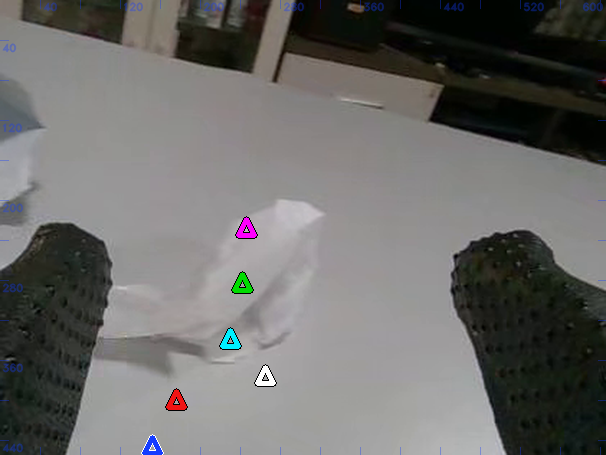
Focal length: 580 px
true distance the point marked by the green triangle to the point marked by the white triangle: 3.7 cm.
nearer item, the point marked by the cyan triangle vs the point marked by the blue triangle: The point marked by the blue triangle.
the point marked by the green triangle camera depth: 22.5 cm.
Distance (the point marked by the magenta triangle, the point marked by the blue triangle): 8.6 cm.
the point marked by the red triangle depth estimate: 20.0 cm.
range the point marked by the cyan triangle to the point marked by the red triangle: 4.1 cm.
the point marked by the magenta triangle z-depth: 22.7 cm.
